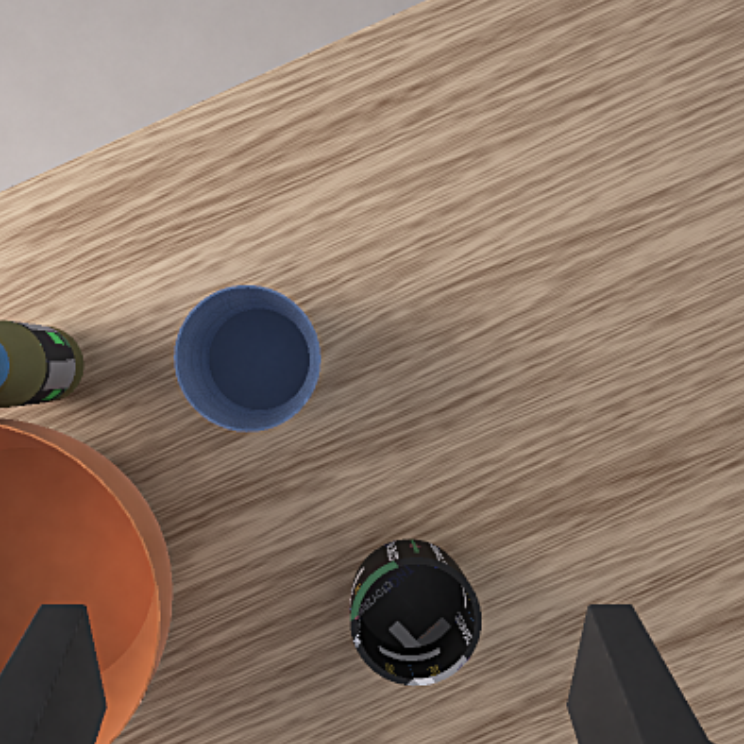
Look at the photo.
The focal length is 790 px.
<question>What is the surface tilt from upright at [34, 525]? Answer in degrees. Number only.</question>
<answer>90</answer>
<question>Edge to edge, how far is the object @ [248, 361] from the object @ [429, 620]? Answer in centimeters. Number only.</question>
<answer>9.6</answer>
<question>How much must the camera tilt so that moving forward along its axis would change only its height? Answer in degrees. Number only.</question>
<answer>2</answer>
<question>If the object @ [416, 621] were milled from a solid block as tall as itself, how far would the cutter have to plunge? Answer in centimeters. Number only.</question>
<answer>4.7</answer>
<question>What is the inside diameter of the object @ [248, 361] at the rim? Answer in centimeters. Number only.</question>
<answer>7.4</answer>
